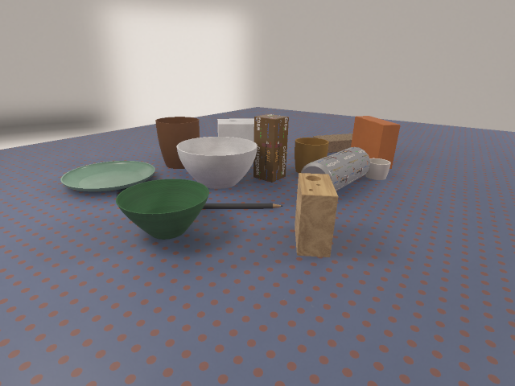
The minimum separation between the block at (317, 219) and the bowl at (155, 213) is 9.6 centimeters.
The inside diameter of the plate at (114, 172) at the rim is 13.1 centimeters.
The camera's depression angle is 23 deg.
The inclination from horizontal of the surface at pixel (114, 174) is 0 deg.
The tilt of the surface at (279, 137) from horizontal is 90 deg.
